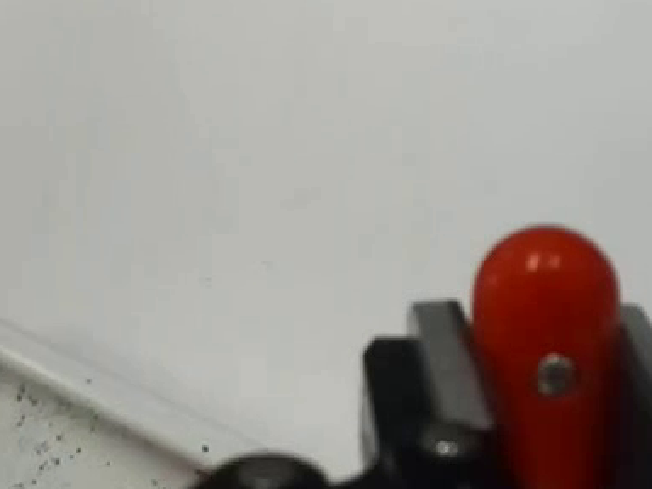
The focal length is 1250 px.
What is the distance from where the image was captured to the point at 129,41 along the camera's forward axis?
473 millimetres

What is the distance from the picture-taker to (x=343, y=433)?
372mm

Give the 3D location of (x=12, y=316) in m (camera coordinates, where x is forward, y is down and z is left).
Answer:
(0.456, 0.027, 0.115)

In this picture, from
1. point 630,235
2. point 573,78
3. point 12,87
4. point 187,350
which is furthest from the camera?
point 12,87

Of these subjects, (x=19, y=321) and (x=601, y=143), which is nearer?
(x=601, y=143)

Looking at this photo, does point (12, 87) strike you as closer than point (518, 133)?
No

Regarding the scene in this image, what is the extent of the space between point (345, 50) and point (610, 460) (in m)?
0.276

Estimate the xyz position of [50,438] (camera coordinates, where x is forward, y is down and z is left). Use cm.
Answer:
(42.0, 6.6, 9.4)

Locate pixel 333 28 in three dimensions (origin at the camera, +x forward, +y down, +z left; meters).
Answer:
(0.425, -0.074, -0.002)

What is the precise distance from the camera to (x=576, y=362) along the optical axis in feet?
0.513

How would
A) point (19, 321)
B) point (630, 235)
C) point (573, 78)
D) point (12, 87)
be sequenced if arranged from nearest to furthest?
point (630, 235) < point (573, 78) < point (19, 321) < point (12, 87)

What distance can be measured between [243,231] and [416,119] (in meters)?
0.069

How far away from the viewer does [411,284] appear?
37.7cm

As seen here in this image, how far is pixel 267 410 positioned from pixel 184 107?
122 millimetres

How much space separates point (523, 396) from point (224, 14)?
1.049 ft

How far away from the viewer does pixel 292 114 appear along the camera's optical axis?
421mm

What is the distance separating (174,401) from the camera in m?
0.383

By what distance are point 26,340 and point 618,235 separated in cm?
19.1

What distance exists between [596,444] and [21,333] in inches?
11.11

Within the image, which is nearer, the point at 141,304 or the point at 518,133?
the point at 518,133

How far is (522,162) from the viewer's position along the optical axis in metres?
0.372

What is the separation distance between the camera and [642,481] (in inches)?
5.86

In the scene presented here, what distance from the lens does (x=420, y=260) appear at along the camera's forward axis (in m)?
0.379
